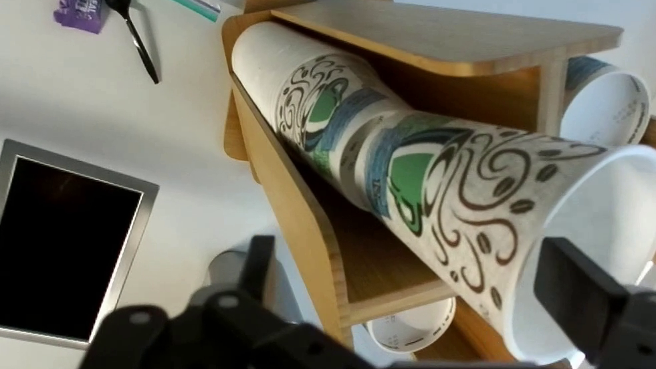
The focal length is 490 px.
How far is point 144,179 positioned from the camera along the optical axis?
0.648 metres

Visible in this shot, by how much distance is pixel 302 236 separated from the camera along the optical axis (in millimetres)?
288

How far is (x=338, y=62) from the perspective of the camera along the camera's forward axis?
329 millimetres

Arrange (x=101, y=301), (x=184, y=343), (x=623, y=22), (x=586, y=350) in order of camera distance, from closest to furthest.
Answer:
(x=184, y=343) < (x=586, y=350) < (x=101, y=301) < (x=623, y=22)

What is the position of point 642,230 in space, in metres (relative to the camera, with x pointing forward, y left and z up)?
(0.200, -0.126, -0.019)

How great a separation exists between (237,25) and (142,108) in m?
0.160

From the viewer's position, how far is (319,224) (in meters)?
0.233

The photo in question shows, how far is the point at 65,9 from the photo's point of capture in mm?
543

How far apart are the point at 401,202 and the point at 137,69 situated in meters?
0.489

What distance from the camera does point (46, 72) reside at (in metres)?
0.569

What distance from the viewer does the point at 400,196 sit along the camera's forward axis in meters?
0.214

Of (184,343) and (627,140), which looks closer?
(184,343)

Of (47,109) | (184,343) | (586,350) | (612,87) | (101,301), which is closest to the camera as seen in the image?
(184,343)

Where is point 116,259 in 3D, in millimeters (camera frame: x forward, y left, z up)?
(676, 297, -105)

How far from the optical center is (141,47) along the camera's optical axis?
58.5 cm

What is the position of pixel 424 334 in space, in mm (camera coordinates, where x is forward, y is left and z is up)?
(343, -67, -106)

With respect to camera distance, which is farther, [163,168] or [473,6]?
[473,6]

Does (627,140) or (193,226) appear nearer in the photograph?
(627,140)

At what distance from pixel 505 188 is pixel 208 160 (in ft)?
1.787

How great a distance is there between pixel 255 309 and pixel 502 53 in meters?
0.163

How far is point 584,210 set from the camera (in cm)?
19.8

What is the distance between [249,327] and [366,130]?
0.546 feet

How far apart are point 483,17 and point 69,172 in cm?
53.0
